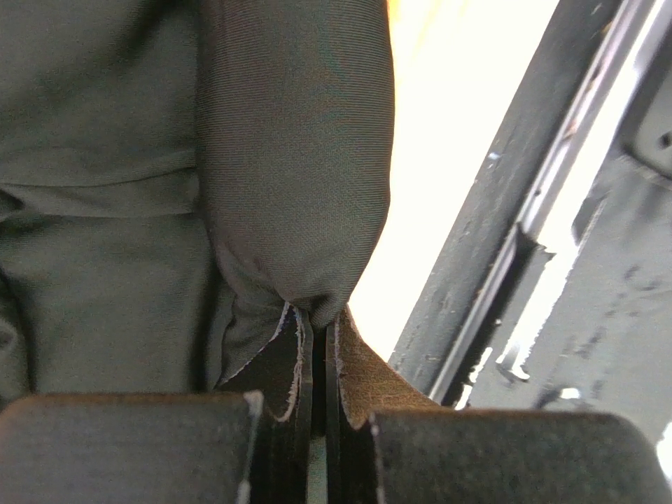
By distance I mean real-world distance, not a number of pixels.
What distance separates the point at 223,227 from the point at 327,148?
4.0 cm

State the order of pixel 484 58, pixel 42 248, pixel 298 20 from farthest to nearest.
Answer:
pixel 484 58
pixel 42 248
pixel 298 20

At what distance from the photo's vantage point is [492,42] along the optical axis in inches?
6.86

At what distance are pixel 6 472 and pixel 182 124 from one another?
0.14 m

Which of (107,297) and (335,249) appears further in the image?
(107,297)

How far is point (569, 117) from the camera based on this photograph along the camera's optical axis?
0.676ft

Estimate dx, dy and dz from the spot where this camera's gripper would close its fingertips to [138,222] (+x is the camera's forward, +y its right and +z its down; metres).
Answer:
(0.003, -0.062, -0.031)

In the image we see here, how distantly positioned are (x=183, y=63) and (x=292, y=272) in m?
0.08

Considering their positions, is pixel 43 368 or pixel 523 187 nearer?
pixel 43 368

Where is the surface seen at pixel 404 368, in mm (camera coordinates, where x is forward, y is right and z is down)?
(213, 32, 54)

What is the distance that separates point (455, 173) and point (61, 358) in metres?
0.16

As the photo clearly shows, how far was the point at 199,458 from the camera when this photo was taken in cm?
3.0

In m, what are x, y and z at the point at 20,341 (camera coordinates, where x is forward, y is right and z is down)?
(0.144, -0.103, 0.029)

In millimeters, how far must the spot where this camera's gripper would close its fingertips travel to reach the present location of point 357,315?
37

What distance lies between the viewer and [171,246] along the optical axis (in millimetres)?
156

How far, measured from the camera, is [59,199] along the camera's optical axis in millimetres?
140

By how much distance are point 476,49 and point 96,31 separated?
0.431ft

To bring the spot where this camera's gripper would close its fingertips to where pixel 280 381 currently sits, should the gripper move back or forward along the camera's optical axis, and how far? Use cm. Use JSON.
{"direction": "back", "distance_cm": 6.6}

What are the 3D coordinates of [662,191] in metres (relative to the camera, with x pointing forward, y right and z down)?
(0.201, 0.143, -0.026)

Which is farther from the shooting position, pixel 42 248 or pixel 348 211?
pixel 42 248

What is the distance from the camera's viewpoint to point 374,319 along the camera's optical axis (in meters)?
0.18

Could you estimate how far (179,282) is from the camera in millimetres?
158

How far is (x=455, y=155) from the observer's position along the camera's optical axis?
180 millimetres

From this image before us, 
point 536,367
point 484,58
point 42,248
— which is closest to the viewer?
point 42,248

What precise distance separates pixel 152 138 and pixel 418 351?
0.14 meters

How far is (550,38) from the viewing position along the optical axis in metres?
0.20

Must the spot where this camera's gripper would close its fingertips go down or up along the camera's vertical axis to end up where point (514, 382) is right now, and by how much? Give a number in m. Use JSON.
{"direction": "down", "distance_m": 0.038}
